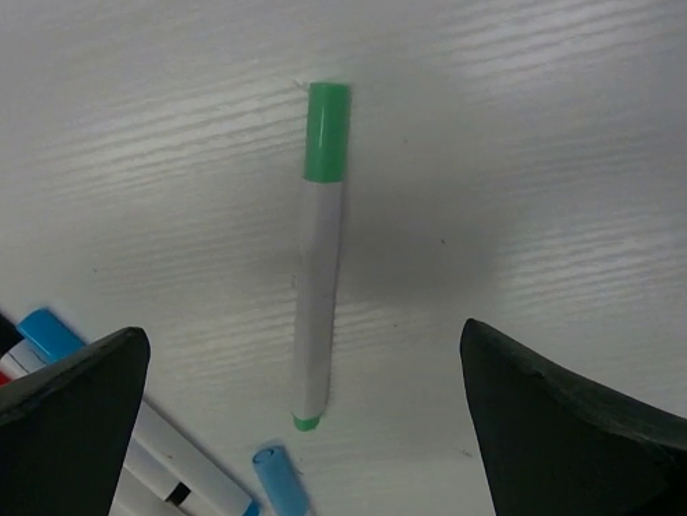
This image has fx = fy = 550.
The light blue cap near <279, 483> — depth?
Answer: Approx. 21.2 cm.
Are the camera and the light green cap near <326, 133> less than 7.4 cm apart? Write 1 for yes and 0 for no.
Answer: 0
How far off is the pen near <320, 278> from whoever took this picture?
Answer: Approx. 19.2 cm.
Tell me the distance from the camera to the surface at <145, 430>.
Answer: Approx. 21.3 cm.
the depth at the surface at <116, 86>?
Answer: Approx. 18.2 cm.
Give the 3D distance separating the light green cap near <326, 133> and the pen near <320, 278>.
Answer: Approx. 5.0 cm.
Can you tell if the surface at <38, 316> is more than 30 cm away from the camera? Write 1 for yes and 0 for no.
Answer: 0
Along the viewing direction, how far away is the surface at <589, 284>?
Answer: Approx. 18.3 cm.
